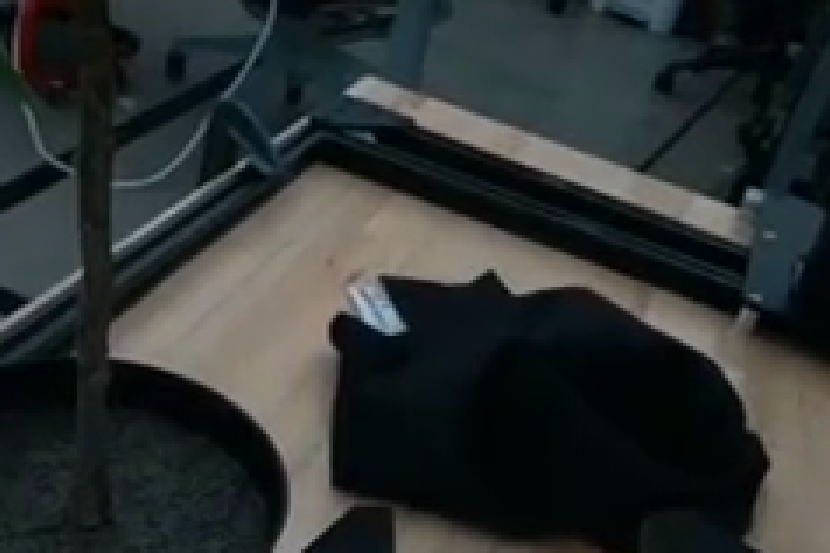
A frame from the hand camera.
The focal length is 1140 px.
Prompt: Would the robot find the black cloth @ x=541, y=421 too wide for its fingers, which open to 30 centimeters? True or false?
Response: false

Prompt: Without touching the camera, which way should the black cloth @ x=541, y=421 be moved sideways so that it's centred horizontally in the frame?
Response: left

